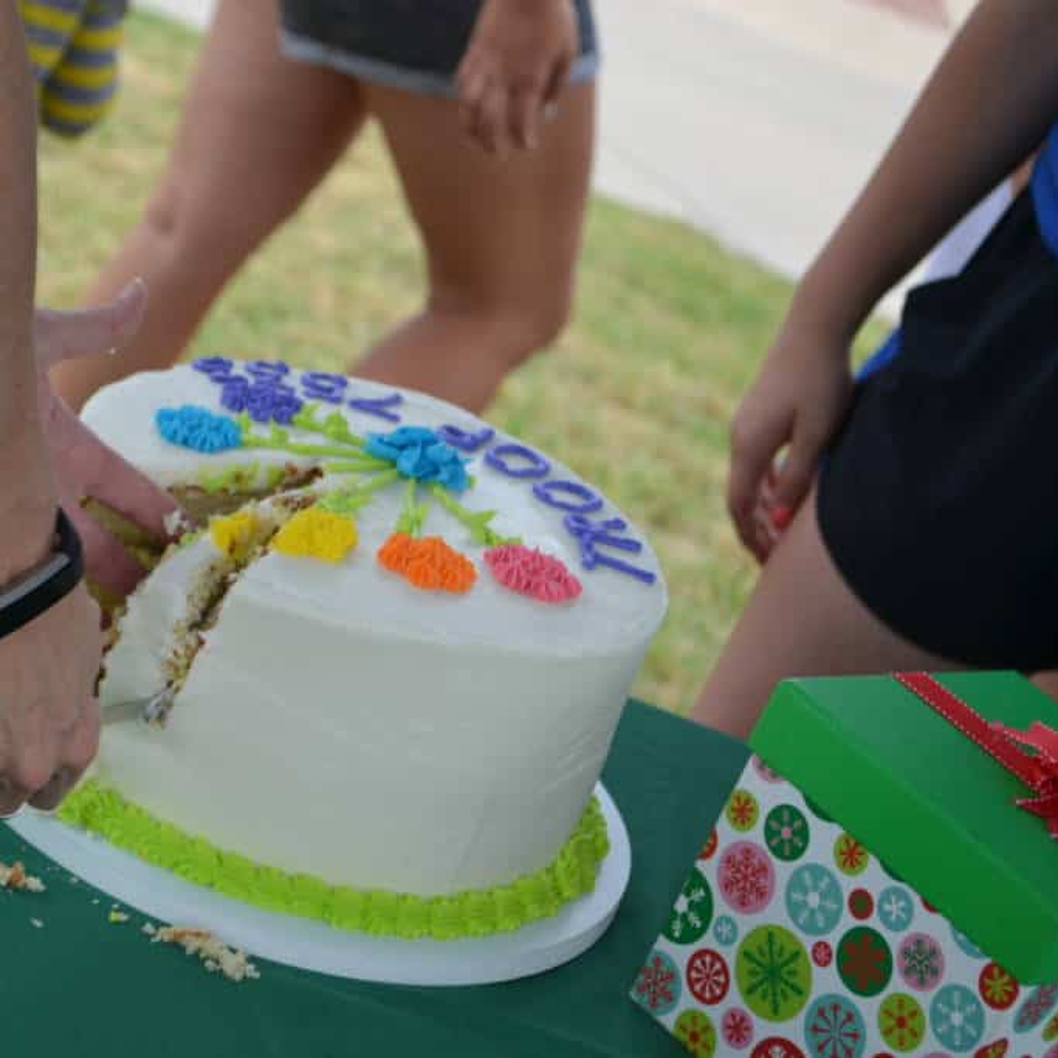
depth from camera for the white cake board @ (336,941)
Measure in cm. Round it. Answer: Approximately 131 cm.
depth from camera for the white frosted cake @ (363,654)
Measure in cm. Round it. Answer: Approximately 128 cm.
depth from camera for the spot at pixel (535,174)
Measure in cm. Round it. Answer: Approximately 199 cm.
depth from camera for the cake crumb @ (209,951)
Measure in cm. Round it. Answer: Approximately 127 cm.
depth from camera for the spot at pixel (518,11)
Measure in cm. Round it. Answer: Approximately 182 cm.
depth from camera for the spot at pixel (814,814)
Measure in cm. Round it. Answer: Approximately 125 cm.
